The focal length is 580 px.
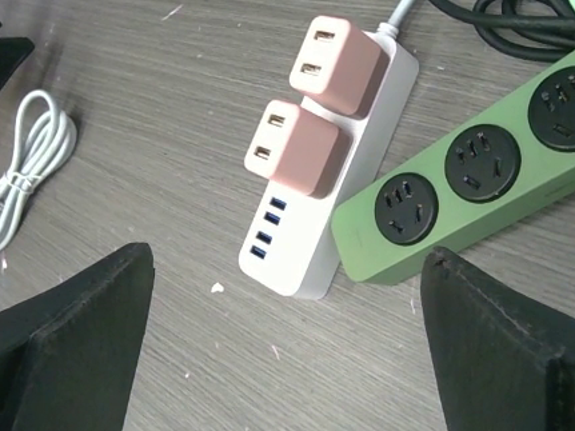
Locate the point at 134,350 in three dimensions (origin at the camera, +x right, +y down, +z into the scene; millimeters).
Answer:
(-36, 31, 137)

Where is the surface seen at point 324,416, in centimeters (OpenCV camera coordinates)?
(2.1, 11.5, 33.5)

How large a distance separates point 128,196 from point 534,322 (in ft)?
1.367

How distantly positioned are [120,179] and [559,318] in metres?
0.431

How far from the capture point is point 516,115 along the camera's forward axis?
0.827 feet

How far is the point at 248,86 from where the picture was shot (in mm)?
415

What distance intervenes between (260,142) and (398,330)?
0.127m

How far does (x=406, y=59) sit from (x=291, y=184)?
0.101 meters

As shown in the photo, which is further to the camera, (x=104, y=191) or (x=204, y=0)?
(x=104, y=191)

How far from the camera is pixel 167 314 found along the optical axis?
0.422 m

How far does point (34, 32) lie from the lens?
0.611 m

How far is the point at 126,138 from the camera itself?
486 millimetres

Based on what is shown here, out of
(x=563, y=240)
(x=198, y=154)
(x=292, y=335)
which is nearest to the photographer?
(x=563, y=240)

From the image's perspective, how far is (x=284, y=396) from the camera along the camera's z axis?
0.353 metres

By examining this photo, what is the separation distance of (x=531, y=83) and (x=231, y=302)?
232mm

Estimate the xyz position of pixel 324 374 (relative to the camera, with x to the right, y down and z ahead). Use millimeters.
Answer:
(22, 92, 340)

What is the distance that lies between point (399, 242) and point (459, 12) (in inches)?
5.06

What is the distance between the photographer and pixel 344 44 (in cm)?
28.0

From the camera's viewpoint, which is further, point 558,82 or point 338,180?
point 338,180

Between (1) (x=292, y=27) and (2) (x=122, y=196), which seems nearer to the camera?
(1) (x=292, y=27)

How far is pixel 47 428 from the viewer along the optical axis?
3.56 inches

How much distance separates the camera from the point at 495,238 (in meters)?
0.295

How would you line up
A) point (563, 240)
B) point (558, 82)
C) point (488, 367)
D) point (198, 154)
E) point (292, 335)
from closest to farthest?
1. point (488, 367)
2. point (558, 82)
3. point (563, 240)
4. point (292, 335)
5. point (198, 154)
